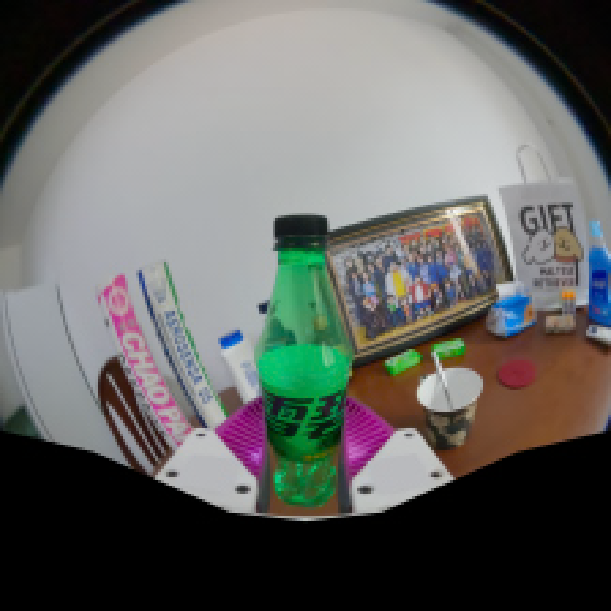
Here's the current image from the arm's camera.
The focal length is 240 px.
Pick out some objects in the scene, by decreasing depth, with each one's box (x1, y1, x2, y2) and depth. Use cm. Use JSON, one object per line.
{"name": "brown wooden chair", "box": [98, 357, 172, 475], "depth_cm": 59.2}
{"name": "framed group photo", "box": [327, 196, 513, 366], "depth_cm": 58.8}
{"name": "green small box", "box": [385, 349, 423, 376], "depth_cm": 50.6}
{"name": "white bottle", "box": [218, 330, 259, 404], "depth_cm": 47.8}
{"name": "green small box", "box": [431, 338, 466, 360], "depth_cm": 46.2}
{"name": "patterned paper cup", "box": [417, 368, 483, 450], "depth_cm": 23.0}

